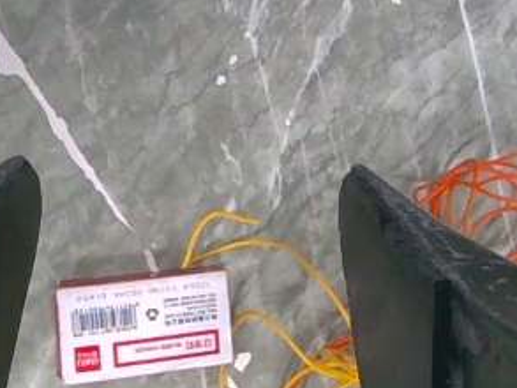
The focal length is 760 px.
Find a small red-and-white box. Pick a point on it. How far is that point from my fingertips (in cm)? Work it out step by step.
Where the fingertips would meet: pixel (187, 177), depth ≈ 14.9 cm
Small red-and-white box: pixel (145, 321), depth ≈ 30.4 cm
Forward = object depth - fingertip depth = 30.4 - 14.9 = 15.5 cm
Right of the fingertips ≈ -2.3 cm
Down from the fingertips ≈ 7.6 cm
Total distance = sqrt(forward^2 + right^2 + down^2) = sqrt(15.5^2 + (-2.3)^2 + 7.6^2) = 17.4 cm
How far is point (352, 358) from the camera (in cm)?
33.6
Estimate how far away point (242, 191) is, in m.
0.34
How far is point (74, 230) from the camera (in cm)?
31.8
